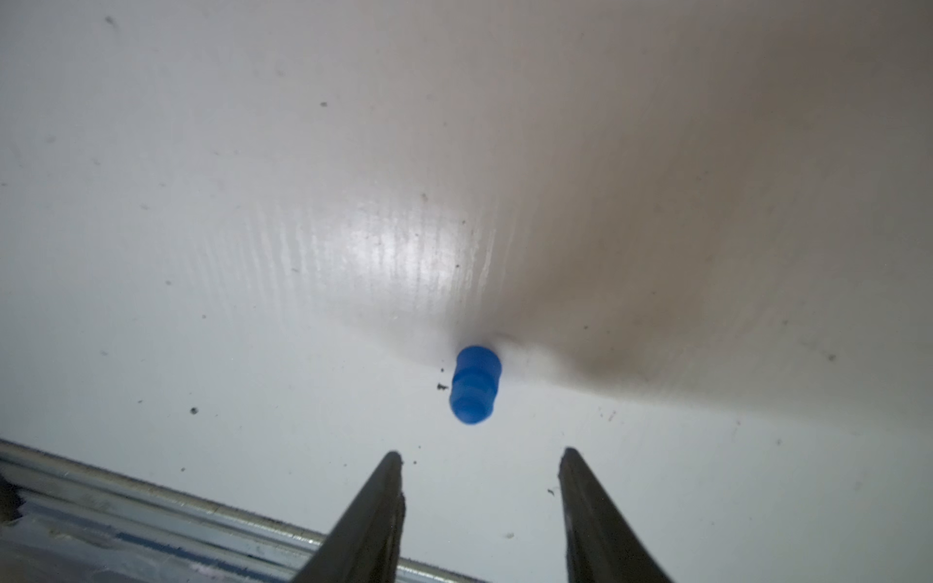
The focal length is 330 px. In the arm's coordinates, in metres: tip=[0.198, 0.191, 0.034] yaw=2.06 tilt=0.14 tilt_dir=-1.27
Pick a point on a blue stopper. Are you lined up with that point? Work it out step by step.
Blue stopper: pixel (477, 373)
Where the gripper would land: (487, 392)
Error right in the picture ≈ -0.002 m
Error up in the picture ≈ 0.017 m
Picture right, in the arm's axes = (cos(yaw), sin(yaw)) = (cos(2.06), sin(2.06)) = (-0.470, 0.883)
Picture up, in the arm's axes = (-sin(yaw), cos(yaw)) = (-0.883, -0.470)
Move = error right × picture right + error up × picture up = -0.002 × (-0.470, 0.883) + 0.017 × (-0.883, -0.470) = (-0.014, -0.010) m
Goal = tip + move = (0.198, 0.191) + (-0.014, -0.010) = (0.184, 0.181) m
Distance to move = √((-0.014)² + (-0.010)²) = 0.017 m
Lined up (within 0.02 m)? 0.017 < 0.02, so yes
